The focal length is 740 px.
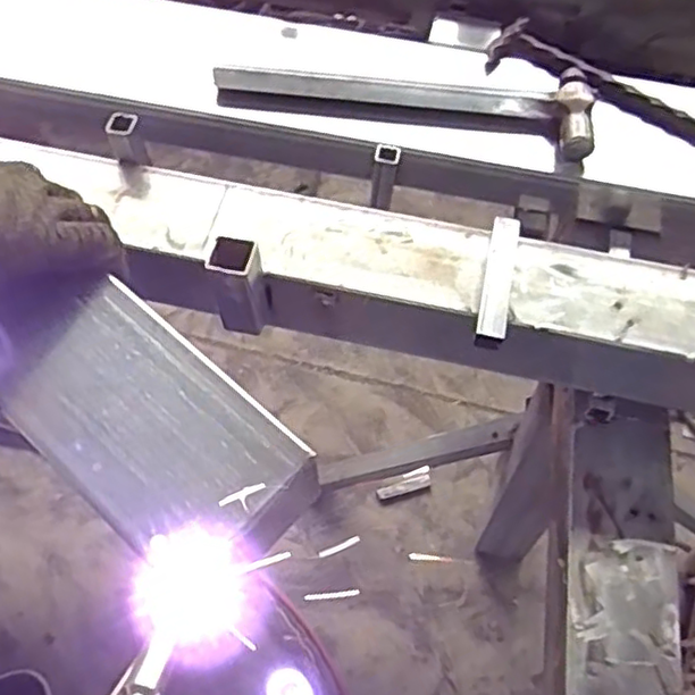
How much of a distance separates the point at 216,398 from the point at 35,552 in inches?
35.43

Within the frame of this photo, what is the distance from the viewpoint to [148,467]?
0.40 metres

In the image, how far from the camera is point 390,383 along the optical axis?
1.32 m

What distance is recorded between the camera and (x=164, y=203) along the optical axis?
57.9 centimetres

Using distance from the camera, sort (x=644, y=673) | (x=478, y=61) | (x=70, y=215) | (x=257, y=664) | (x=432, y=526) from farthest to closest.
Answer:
(x=432, y=526)
(x=257, y=664)
(x=478, y=61)
(x=644, y=673)
(x=70, y=215)

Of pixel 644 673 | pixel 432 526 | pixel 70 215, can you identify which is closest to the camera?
pixel 70 215

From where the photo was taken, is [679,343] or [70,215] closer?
[70,215]

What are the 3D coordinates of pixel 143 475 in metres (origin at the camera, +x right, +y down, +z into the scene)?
(-0.109, 0.069, 0.399)

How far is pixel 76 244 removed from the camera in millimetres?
438

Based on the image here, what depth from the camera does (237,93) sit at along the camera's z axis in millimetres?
681

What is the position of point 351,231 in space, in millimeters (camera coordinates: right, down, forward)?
(3, -89, 569)

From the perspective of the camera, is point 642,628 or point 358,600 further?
point 358,600

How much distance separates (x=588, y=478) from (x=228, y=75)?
1.533ft

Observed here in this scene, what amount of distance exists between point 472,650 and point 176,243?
2.761 ft

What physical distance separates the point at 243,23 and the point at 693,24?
45.2 centimetres

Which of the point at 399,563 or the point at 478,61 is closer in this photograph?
the point at 478,61

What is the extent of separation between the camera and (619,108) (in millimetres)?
690

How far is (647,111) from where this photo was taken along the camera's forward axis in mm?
690

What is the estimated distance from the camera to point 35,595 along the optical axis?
1.13 metres

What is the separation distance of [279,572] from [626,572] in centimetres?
72.1

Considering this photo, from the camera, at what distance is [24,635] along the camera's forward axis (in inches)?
43.08

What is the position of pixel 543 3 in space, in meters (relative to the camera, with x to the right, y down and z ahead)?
(0.198, -0.348, 0.753)

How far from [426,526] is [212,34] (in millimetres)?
799
